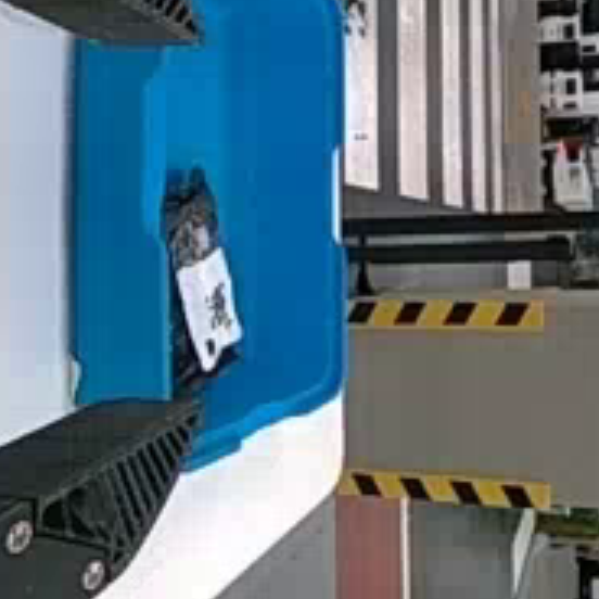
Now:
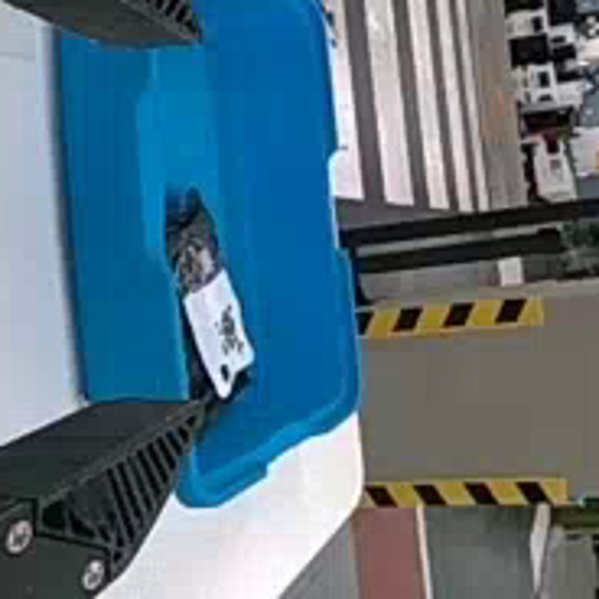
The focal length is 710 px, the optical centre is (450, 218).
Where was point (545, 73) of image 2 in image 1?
[572, 80]
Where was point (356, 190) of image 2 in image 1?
[372, 180]
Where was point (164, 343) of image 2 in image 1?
[151, 313]
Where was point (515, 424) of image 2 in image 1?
[506, 427]
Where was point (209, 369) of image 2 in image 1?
[196, 342]
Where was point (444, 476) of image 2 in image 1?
[431, 472]
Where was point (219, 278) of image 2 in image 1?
[214, 256]
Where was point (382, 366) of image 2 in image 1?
[380, 357]
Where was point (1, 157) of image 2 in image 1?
[15, 122]
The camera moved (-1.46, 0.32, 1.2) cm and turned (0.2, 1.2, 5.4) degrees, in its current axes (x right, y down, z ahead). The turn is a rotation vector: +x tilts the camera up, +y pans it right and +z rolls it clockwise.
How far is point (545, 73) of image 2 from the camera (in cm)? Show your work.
Same point in image 1: (572, 80)
Lens distortion: small
Corrected for the turn = (572, 80) rotated by (-0.2, -1.2, -5.4) degrees = (543, 73)
Shift in x = 543 - 545 = -2 px, too small to triangulate
Estimated depth ≈ 857.1 cm
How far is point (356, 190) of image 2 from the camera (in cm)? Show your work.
Same point in image 1: (372, 180)
Lens distortion: small
Corrected for the turn = (372, 180) rotated by (-0.2, -1.2, -5.4) degrees = (354, 191)
Shift in x = 354 - 356 = -2 px, too small to triangulate
Estimated depth ≈ 308.7 cm
